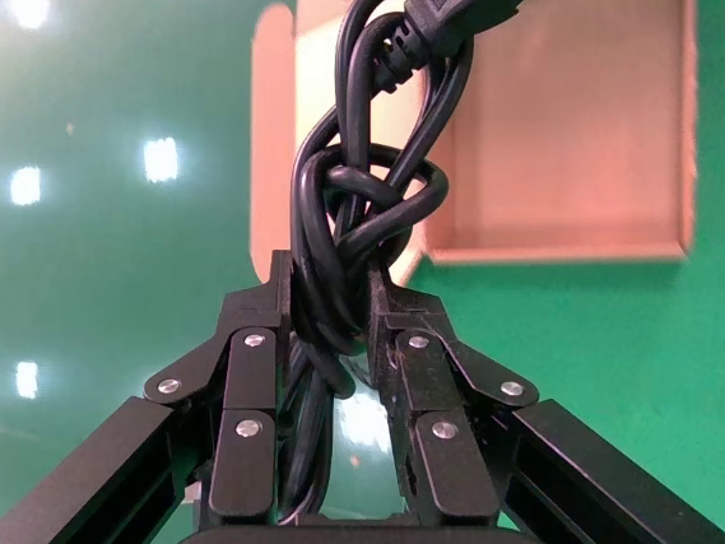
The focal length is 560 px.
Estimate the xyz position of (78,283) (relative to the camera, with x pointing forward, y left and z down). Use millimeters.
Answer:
(722, 391, 16)

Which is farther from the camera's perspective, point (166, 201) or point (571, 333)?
point (166, 201)

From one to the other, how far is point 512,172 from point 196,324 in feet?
1.251

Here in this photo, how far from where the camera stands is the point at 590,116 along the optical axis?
462 millimetres

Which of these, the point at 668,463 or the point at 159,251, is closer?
the point at 668,463

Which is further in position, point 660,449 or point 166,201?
point 166,201

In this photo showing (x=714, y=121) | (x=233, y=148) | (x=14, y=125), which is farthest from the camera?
(x=14, y=125)

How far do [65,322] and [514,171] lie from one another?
2.027ft

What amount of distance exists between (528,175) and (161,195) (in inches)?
16.56

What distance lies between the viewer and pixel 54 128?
741 millimetres

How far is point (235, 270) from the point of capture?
609mm

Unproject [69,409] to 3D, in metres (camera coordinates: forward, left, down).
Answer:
(0.734, 0.411, 0.194)

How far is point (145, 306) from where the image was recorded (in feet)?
2.190

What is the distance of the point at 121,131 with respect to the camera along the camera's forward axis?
0.684m

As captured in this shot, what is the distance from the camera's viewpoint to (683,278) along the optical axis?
0.437 m

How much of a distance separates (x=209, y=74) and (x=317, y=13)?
14.9cm

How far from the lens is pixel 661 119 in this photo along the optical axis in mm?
441

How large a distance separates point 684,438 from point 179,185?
54.8cm

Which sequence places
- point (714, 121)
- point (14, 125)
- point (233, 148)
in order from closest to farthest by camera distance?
1. point (714, 121)
2. point (233, 148)
3. point (14, 125)

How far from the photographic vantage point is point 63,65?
73.0cm

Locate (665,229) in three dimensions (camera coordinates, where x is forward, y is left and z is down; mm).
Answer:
(442, -225, -32)

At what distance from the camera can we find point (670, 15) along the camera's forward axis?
1.437 feet

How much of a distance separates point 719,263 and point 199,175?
1.641 feet
